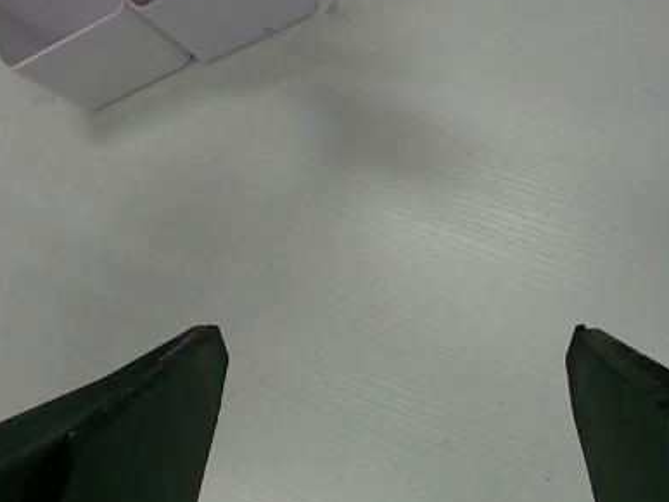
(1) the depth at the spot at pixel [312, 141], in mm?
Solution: 420 millimeters
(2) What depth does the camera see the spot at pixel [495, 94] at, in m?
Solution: 0.381 meters
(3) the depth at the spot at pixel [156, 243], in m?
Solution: 0.447 meters
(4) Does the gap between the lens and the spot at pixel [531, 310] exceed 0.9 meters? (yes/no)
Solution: No
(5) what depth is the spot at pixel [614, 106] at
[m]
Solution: 0.354 meters
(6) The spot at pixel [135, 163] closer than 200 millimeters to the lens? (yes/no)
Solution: No
